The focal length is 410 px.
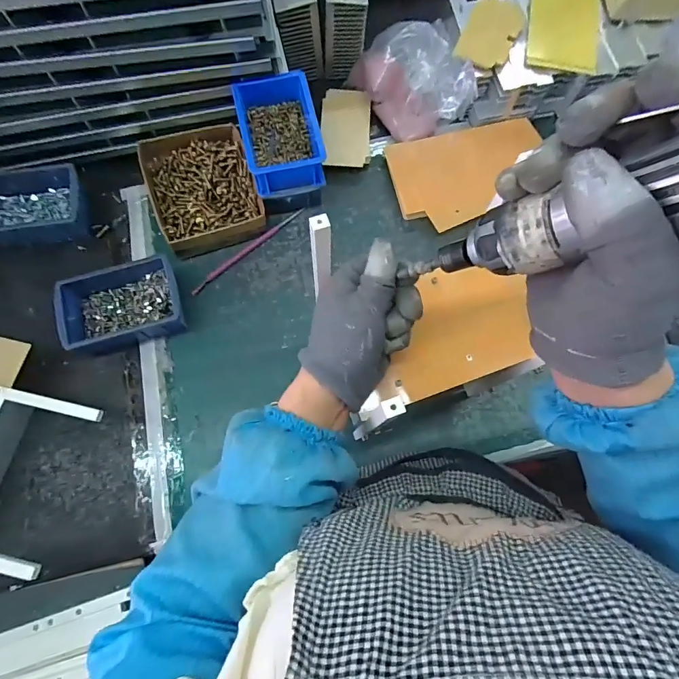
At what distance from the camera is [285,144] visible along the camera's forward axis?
570 millimetres

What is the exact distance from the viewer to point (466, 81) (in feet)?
1.87

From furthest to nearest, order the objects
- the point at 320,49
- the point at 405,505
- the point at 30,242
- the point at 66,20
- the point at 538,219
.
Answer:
the point at 320,49, the point at 30,242, the point at 66,20, the point at 405,505, the point at 538,219

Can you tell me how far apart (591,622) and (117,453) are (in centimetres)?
50.7

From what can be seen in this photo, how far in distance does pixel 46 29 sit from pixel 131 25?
0.10 metres

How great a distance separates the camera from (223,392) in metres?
0.54

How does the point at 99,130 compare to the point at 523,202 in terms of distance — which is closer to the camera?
the point at 523,202

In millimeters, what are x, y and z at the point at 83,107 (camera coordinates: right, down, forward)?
(-353, -319, 566)

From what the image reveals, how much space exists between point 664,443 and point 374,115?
0.62 meters

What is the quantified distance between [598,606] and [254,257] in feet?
1.73

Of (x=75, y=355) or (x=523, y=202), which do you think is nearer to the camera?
(x=523, y=202)

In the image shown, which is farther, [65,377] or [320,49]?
[320,49]

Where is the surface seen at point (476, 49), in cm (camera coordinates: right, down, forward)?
(19.8, -42.0, 59.5)

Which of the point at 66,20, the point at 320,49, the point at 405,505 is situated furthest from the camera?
the point at 320,49

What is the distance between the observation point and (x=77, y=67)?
51.8cm

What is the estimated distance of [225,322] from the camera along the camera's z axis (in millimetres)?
556

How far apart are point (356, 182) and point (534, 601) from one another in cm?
57.7

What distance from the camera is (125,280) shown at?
1.859ft

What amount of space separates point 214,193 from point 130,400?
305 millimetres

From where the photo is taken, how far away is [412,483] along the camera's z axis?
15.13 inches

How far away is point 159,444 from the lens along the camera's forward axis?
514mm

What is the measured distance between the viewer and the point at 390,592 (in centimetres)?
19.9

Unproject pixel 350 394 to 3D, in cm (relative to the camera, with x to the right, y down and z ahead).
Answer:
(0.8, 4.0, 30.3)
